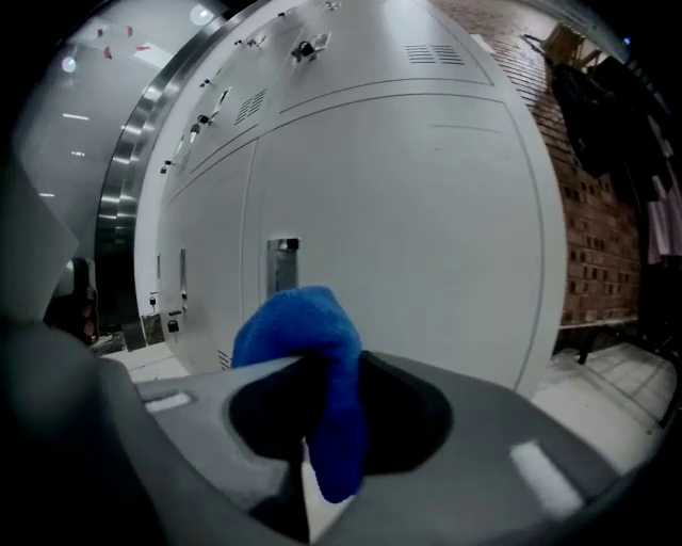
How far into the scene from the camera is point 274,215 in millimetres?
155

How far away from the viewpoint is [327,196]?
134mm

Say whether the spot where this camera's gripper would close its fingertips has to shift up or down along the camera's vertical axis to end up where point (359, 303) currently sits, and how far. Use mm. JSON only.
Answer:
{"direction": "up", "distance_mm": 27}

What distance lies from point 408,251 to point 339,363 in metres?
0.090

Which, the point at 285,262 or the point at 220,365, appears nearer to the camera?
the point at 285,262

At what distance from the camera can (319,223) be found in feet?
0.451

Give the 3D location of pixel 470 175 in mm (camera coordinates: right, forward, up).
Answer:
(97, 92, 73)

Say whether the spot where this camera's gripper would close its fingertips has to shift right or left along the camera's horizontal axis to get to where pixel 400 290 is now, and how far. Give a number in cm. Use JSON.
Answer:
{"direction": "right", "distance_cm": 5.0}

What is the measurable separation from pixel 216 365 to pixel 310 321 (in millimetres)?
276

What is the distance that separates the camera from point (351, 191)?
12.6cm

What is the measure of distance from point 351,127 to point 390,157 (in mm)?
55

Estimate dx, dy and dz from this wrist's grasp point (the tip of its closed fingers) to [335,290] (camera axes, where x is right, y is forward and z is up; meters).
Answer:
(0.001, 0.028, 0.037)

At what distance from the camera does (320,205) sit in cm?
13.6

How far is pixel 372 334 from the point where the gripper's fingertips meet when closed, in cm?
3.6

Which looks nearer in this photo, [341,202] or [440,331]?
[440,331]

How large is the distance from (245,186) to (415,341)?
0.249m

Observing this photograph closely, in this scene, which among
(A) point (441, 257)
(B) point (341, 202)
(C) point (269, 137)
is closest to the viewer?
(A) point (441, 257)

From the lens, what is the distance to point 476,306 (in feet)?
0.313

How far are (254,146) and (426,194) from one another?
0.730 feet

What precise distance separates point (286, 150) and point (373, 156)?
10.2 centimetres

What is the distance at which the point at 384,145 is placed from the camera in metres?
0.114

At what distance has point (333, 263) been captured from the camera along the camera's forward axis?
0.440ft

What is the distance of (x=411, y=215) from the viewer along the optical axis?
11.1 cm

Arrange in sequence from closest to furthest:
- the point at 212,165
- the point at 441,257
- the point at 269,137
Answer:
1. the point at 441,257
2. the point at 269,137
3. the point at 212,165

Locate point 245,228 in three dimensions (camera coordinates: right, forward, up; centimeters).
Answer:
(-11.5, 17.2, 5.1)

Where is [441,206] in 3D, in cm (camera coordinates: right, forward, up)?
(7.3, 10.2, 4.8)
